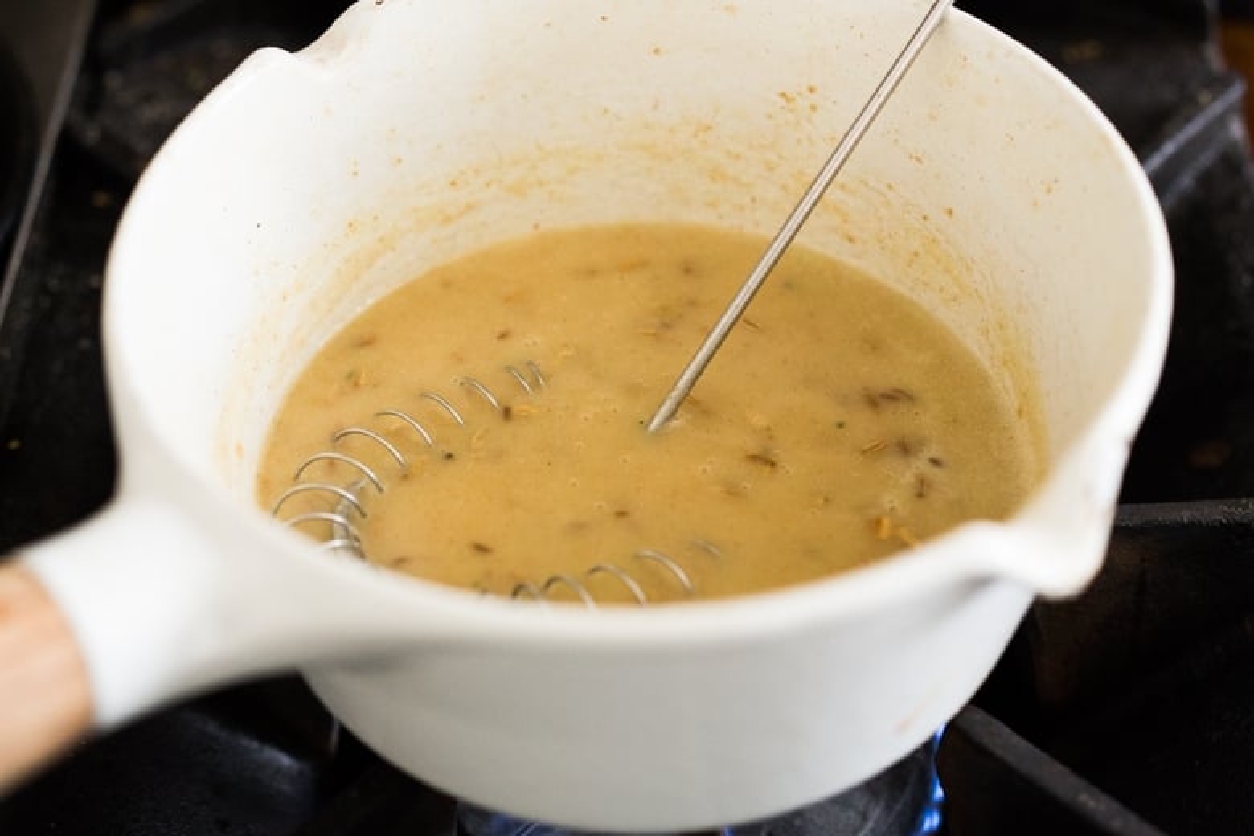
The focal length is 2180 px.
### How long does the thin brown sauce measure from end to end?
approximately 13.5 cm

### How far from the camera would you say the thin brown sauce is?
approximately 38.2 cm

